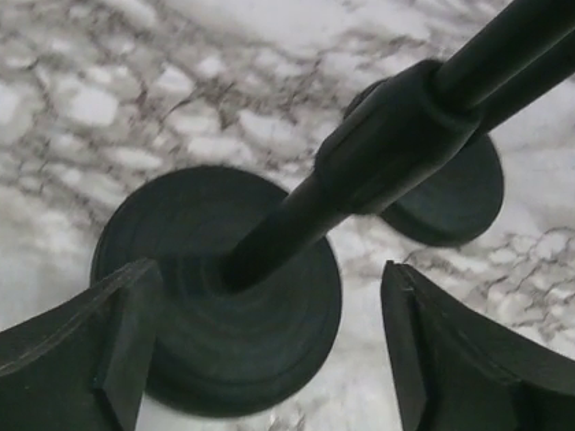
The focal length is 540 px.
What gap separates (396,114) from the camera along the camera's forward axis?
0.12 metres

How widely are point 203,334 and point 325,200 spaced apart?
92 millimetres

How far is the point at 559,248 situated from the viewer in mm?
350

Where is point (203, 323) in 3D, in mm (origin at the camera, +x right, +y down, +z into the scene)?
(-33, 42, 211)

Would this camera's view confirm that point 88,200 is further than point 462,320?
Yes

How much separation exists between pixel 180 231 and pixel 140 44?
0.11 metres

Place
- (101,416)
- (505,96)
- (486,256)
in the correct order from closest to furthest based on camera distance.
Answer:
(101,416) < (505,96) < (486,256)

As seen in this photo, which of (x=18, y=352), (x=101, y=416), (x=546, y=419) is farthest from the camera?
(x=101, y=416)

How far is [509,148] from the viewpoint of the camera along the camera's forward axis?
369mm

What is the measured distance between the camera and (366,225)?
286mm

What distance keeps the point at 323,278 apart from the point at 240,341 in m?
0.05

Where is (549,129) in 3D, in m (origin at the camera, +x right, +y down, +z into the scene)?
(0.198, -0.065, 0.401)

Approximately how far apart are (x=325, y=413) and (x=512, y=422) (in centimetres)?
18.2

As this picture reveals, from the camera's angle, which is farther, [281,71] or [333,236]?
[281,71]

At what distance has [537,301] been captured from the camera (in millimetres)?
320

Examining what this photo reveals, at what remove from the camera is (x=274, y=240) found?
0.18 meters

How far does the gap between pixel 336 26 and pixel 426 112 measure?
248 mm

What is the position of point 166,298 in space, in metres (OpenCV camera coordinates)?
(-0.047, 0.032, 0.208)

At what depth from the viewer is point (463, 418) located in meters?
0.08

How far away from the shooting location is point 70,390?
0.295ft

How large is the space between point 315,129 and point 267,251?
0.420 ft

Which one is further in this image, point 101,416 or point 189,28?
point 189,28

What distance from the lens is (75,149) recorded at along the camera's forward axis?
232mm
